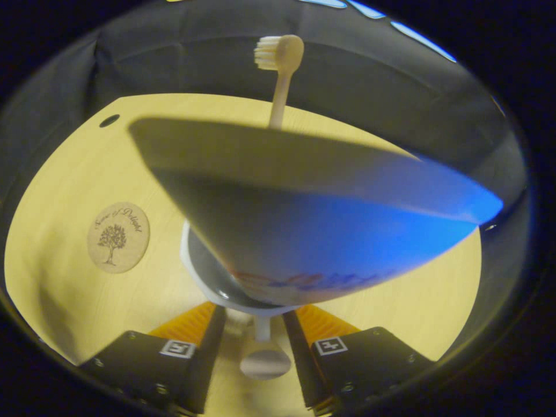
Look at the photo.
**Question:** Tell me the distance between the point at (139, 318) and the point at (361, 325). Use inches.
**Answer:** About 9.0 inches, straight-line.

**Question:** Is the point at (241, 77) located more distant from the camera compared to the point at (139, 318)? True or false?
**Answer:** True.

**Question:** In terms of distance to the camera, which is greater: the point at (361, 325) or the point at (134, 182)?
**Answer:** The farther one is the point at (134, 182).

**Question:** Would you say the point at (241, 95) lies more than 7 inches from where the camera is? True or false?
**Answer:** True.

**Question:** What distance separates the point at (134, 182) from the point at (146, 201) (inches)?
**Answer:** Around 1.7 inches.

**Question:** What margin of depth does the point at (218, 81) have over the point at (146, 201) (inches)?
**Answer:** About 7.2 inches.

